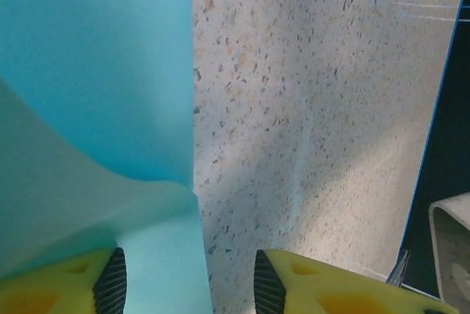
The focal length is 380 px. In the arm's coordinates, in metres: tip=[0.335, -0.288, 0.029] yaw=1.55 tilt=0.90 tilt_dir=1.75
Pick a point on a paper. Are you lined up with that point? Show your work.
Paper: pixel (31, 50)
Spot straight below the gripper: (152, 247)
Error right in the image: about -0.025 m
Error up in the image: about 0.053 m
Image right, in the arm's axes = (cos(yaw), sin(yaw)) = (cos(1.55), sin(1.55)) = (0.021, 1.000)
Image up, in the arm's axes = (-sin(yaw), cos(yaw)) = (-1.000, 0.021)
Move = error right * image right + error up * image up = -0.025 * (0.021, 1.000) + 0.053 * (-1.000, 0.021) = (-0.054, -0.024) m
Goal = tip + move = (0.335, -0.288) + (-0.054, -0.024) = (0.281, -0.312) m
Distance to move = sqrt((-0.054)^2 + (-0.024)^2) = 0.059 m
Lined up (within 0.02 m)? 0.059 >= 0.02, so no
